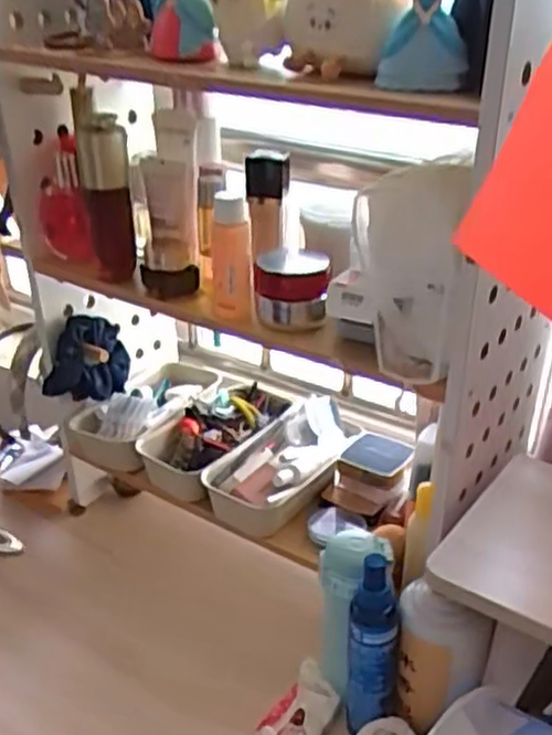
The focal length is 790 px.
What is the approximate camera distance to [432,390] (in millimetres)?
620

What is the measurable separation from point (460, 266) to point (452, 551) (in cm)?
21.3

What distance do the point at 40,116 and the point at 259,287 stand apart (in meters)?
0.325

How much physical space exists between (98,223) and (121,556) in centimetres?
40.5

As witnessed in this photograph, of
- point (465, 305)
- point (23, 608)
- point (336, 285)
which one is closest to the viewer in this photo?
point (465, 305)

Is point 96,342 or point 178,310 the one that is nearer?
point 178,310

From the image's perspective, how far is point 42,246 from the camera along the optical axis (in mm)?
893

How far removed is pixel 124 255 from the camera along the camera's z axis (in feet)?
2.703

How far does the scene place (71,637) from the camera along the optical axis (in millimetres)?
840

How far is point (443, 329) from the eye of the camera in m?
0.619

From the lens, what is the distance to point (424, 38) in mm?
588

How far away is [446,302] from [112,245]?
370 millimetres

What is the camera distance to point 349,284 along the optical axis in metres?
0.667

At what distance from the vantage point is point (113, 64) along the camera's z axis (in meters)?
0.734

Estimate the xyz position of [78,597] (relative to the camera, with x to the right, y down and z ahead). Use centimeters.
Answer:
(-23.0, 26.8, 89.9)

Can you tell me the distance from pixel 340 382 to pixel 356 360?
41.5cm

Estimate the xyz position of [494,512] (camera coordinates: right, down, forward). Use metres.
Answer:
(0.186, 0.124, 0.660)

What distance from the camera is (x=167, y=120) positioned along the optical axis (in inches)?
32.21

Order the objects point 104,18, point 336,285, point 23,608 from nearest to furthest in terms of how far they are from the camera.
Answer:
1. point 336,285
2. point 104,18
3. point 23,608

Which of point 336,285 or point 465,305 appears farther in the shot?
point 336,285

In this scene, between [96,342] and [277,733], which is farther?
[96,342]

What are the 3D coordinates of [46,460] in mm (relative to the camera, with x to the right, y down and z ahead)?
(-303, 126, 1051)

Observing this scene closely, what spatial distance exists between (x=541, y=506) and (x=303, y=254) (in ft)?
1.017
